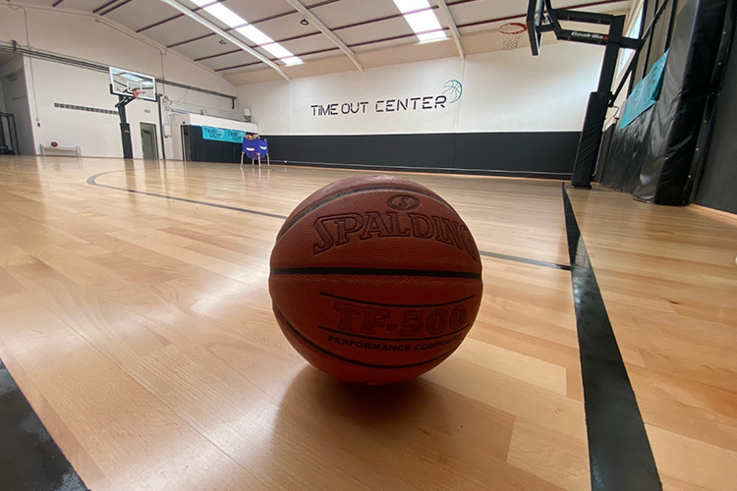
Input: How far is the spot at (208, 409) from where the picture was taken (inches)?
Output: 18.2
Input: How far is it from the orange basketball near (375, 280) over to the spot at (392, 314) (inches)?
Output: 1.6
Input: What's the camera depth reading for the orange basketball near (375, 280) (inches)?
Output: 18.0
Input: What's the z-distance of the spot at (345, 312) from the camera (inches)?
Output: 18.0
Input: How far back from the lens is the spot at (325, 263) (inches)?
Output: 18.2
